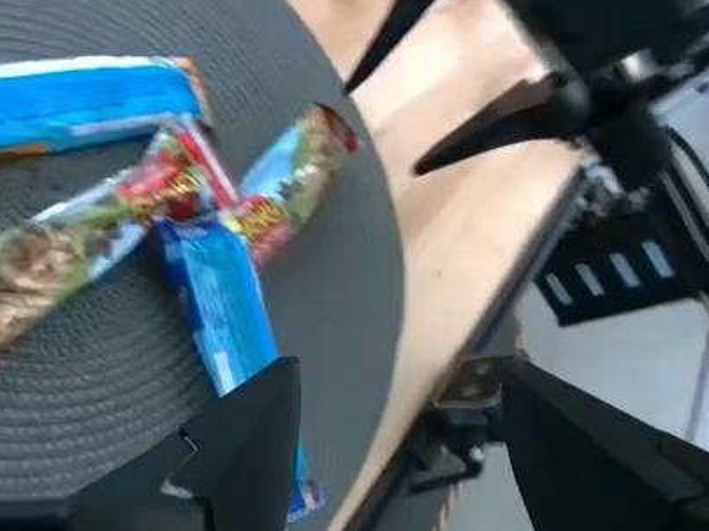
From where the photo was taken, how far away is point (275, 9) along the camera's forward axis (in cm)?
33.5

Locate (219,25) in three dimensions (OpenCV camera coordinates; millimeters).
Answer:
(-72, -127, 304)

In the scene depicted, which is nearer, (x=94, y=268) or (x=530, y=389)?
(x=530, y=389)

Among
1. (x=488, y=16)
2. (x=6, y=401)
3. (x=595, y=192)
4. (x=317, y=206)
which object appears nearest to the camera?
(x=6, y=401)

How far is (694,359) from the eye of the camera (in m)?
2.52

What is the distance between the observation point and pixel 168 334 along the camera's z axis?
237mm

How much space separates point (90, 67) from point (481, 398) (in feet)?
0.76

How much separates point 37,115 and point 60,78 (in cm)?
2.0

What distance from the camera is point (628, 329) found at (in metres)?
2.23

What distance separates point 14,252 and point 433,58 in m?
0.33

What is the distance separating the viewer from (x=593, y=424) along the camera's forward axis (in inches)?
3.02

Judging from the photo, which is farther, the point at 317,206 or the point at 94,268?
the point at 317,206

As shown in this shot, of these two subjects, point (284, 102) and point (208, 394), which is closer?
point (208, 394)

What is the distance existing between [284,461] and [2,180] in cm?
18.5

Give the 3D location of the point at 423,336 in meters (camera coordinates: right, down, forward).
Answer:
(0.040, 0.042, 0.337)

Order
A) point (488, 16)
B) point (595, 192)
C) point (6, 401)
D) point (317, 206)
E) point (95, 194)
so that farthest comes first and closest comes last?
1. point (595, 192)
2. point (488, 16)
3. point (317, 206)
4. point (95, 194)
5. point (6, 401)

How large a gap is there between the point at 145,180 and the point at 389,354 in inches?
6.24

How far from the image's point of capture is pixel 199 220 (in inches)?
9.43

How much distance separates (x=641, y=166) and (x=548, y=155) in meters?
0.26

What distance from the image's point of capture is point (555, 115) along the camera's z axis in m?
0.26

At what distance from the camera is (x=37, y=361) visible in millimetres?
203

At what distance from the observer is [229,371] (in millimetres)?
223

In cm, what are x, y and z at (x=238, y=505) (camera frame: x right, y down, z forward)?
(-1.4, 2.8, 6.6)
